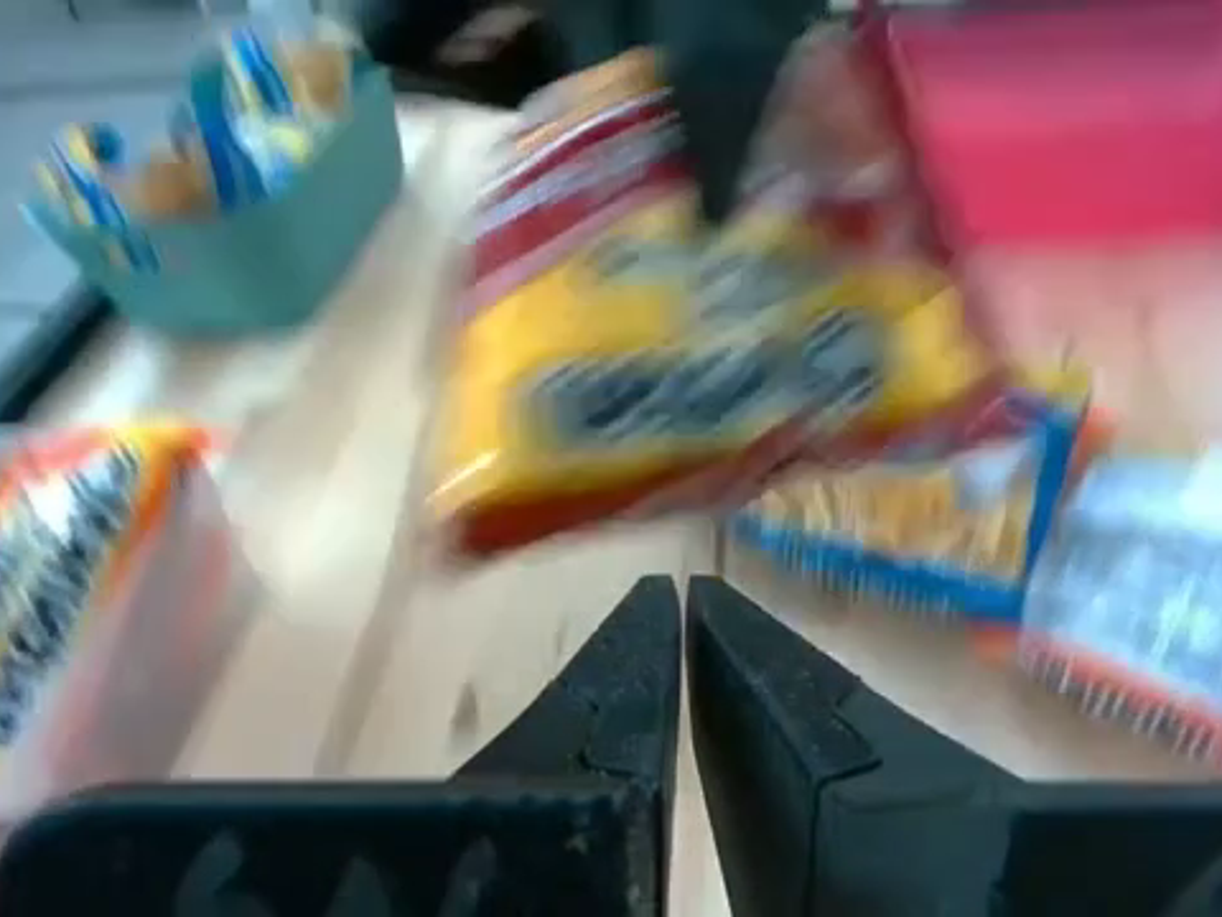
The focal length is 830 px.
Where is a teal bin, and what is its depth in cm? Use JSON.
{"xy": [255, 263], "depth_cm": 40.3}
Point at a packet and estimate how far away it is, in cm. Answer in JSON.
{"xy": [1218, 625], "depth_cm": 22.6}
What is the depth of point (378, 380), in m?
0.40
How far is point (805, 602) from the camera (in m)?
0.29
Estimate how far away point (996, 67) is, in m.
0.45
